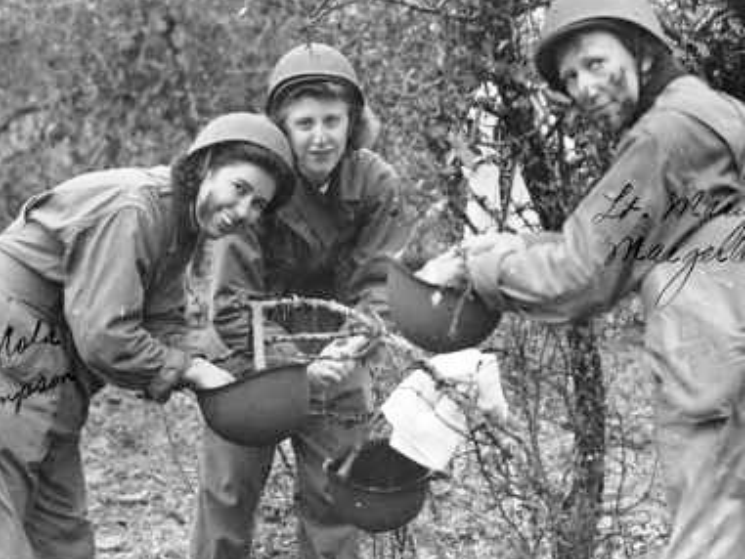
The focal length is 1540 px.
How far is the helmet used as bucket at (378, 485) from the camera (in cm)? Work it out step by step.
Endpoints: (325, 478), (431, 478)
Actual size ≈ 29.4 cm
Apparent size = 431 - 325 = 106 px
Distance from the camera = focal length · actual size / apparent size = 1540 · 29.4 / 106 = 427.1 cm
